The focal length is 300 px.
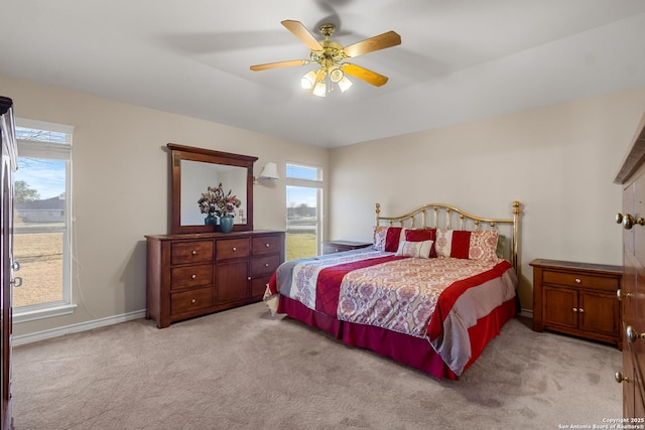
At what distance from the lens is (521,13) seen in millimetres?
2311

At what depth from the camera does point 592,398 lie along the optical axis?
6.60 ft

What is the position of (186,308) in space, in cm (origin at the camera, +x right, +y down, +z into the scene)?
(-157, 108, 343)

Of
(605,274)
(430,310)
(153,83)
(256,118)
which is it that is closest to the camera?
(430,310)

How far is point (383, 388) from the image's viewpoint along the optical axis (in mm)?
2146

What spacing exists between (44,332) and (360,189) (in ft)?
14.9

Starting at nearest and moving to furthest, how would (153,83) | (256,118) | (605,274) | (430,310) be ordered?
(430,310), (605,274), (153,83), (256,118)

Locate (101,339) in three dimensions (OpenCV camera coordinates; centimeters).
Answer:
(-220, 124, 296)

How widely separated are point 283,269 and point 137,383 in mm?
1642

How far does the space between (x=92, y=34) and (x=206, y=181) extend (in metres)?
1.92

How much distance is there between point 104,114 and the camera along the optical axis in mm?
3312

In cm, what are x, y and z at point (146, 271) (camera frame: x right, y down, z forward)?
(-214, 69, 362)

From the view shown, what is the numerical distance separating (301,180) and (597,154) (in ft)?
13.2

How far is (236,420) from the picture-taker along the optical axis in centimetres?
183

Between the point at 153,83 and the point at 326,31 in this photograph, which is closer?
the point at 326,31

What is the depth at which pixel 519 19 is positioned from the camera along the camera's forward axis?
7.80 feet

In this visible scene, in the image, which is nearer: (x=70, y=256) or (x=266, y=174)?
(x=70, y=256)

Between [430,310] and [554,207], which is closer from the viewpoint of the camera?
[430,310]

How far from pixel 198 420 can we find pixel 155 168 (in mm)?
2933

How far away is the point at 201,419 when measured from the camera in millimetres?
1835

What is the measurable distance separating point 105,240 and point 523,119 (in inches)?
204

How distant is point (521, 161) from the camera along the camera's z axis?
3707 millimetres

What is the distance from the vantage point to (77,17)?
7.77ft
